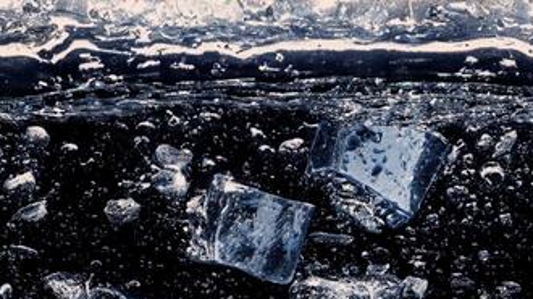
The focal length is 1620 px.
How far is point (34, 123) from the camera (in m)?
0.409
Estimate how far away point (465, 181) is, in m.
0.412
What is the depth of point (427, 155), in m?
0.404
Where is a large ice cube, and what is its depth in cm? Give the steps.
Location: (378, 170)
Edges: (309, 167), (436, 173)
Apparent span = √((436 - 309)² + (173 - 167)²) = 127 px
Physical span ≈ 3.2 cm
Distance = focal length · physical span / apparent span = 1620 · 3.2 / 127 = 40.8 cm
